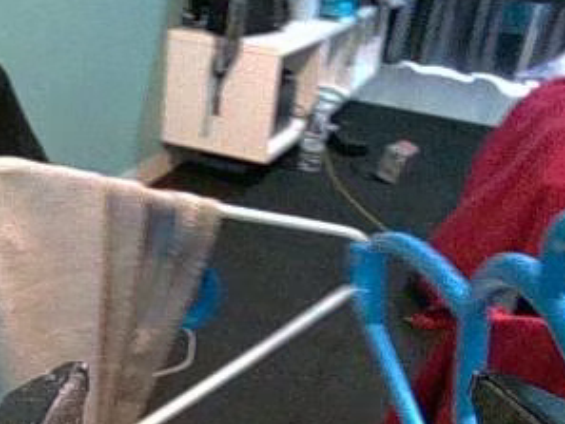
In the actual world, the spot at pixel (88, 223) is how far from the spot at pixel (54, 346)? 4.0 centimeters
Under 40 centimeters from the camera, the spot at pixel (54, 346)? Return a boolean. True
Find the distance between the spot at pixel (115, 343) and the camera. 25.8 centimeters
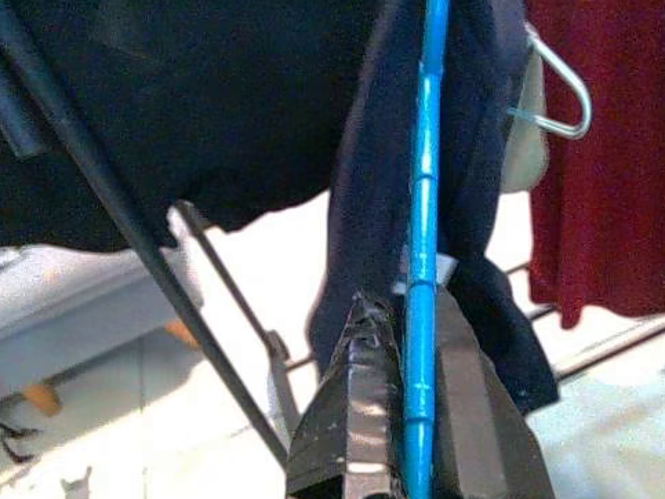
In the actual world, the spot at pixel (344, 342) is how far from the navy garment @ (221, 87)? 28.9 centimeters
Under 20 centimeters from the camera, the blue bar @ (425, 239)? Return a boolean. True
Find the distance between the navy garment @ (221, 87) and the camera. 34.0 centimeters
